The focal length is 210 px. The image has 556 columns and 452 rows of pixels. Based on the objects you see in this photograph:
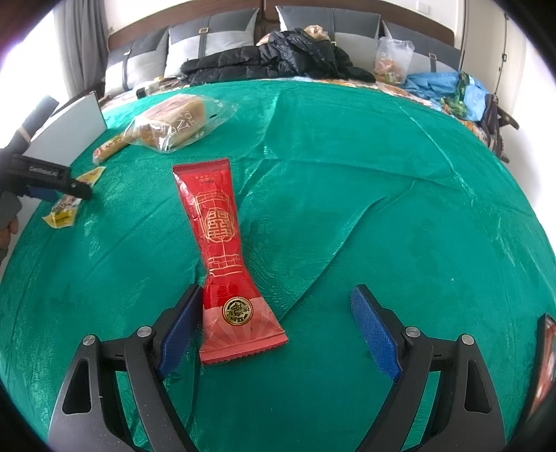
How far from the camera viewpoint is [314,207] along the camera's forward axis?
15.8 centimetres

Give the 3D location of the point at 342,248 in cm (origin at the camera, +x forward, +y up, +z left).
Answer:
(13.6, -1.2, -4.4)

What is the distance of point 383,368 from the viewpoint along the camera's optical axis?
6.3cm

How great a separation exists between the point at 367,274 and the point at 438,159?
0.706 ft

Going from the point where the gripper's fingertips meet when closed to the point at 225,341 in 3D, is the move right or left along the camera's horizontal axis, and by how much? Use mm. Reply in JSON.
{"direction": "left", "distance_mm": 25}

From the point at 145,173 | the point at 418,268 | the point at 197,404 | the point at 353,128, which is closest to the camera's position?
the point at 197,404

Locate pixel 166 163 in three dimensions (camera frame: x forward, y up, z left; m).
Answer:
(0.205, 0.074, 0.120)

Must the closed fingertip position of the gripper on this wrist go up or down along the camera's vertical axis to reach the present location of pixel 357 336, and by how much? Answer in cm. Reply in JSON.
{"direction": "down", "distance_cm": 2.1}

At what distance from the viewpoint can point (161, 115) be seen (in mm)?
195

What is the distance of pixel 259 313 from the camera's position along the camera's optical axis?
0.316 feet

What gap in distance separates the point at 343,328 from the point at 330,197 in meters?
0.100

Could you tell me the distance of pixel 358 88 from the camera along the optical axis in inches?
15.29

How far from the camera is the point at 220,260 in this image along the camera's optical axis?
105 millimetres

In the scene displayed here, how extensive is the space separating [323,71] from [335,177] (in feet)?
2.590

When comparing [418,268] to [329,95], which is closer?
[418,268]

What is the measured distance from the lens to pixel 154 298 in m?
0.115

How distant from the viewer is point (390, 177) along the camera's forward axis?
7.11 inches

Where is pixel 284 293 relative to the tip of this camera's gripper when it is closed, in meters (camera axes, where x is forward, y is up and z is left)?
(-0.011, 0.001, -0.004)

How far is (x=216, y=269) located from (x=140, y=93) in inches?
42.50

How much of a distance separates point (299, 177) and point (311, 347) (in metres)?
0.133

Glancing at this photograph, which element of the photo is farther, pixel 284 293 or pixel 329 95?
pixel 329 95

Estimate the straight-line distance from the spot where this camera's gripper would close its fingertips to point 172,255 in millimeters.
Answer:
74

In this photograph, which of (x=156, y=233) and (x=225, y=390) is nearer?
(x=225, y=390)

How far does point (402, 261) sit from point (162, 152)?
26.3 cm

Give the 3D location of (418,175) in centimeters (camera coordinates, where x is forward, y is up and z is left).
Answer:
(18.5, 5.8, -15.1)

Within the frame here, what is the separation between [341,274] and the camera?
0.124 m

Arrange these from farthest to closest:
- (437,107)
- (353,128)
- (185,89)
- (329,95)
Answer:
(437,107) > (185,89) > (329,95) > (353,128)
